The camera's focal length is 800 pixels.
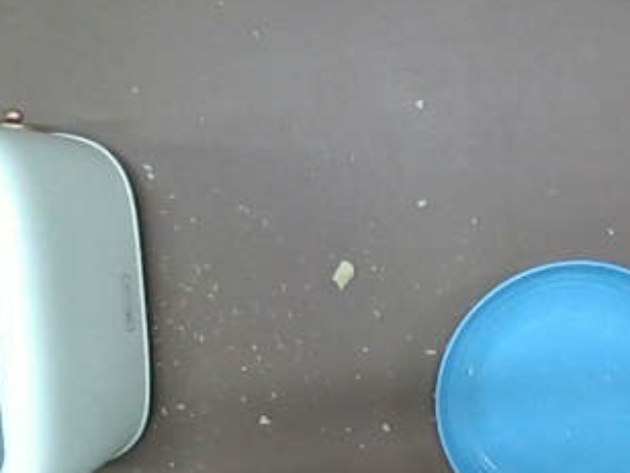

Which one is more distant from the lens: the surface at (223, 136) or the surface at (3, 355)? surface at (223, 136)
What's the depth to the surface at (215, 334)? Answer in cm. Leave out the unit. 58.8
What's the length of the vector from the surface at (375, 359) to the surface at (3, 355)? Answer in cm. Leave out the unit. 24.6
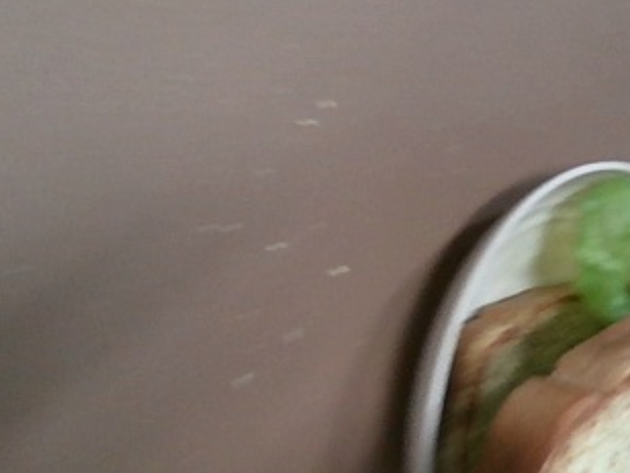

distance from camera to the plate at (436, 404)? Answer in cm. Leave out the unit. 23.8
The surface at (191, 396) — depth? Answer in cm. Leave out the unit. 21.6
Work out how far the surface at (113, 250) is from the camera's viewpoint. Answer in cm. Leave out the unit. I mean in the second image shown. 20.5
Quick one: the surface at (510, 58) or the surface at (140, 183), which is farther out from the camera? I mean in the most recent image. surface at (510, 58)
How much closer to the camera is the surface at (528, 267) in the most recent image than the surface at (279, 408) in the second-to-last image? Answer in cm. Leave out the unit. 29.7
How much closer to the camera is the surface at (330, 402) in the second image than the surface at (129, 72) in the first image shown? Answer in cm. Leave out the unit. 34.9
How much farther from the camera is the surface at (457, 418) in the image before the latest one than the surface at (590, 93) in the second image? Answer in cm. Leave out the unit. 23.1
